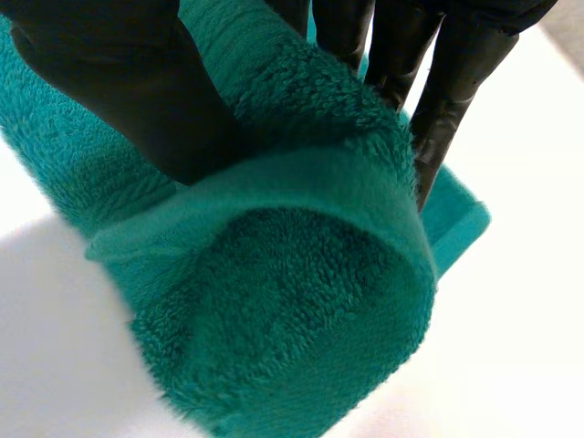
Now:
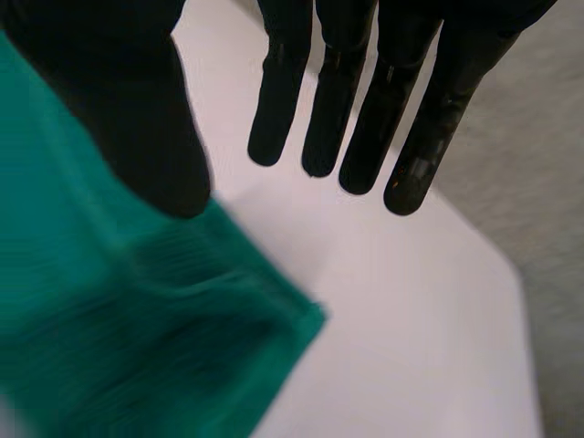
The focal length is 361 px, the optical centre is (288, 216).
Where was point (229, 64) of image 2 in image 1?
out of view
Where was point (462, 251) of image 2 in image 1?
out of view
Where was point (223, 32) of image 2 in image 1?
out of view
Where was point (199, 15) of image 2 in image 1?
out of view
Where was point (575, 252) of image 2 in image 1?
out of view
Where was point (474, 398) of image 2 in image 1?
out of view
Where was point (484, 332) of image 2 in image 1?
out of view
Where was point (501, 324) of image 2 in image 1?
out of view
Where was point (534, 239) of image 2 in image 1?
out of view
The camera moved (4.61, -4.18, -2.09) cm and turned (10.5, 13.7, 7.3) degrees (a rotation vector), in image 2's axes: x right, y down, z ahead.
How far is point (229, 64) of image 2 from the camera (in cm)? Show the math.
Match in image 1: out of view, so can't triangulate
Estimated depth: about 47.7 cm
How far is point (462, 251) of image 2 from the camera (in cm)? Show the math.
Match in image 1: out of view, so can't triangulate
Estimated depth: about 52.6 cm
